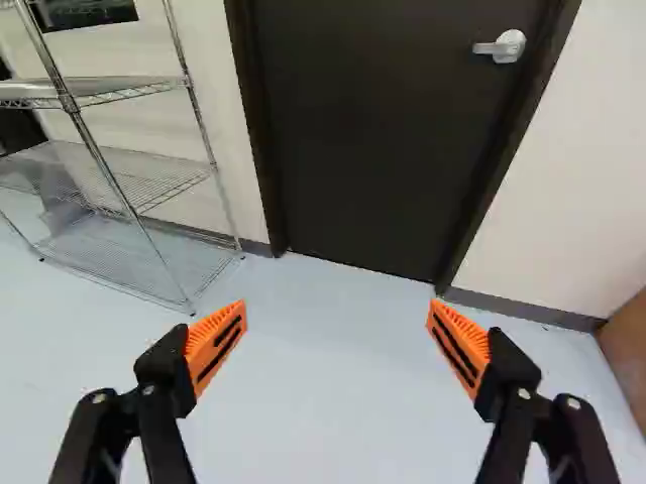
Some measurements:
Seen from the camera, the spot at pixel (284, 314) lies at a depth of 1114 mm.
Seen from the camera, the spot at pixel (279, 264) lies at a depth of 1365 mm.
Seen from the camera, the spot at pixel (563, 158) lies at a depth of 717 mm.
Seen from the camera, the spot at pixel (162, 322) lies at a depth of 1058 mm.
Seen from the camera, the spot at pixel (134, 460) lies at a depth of 694 mm.
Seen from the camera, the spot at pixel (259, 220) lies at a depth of 1282 mm.
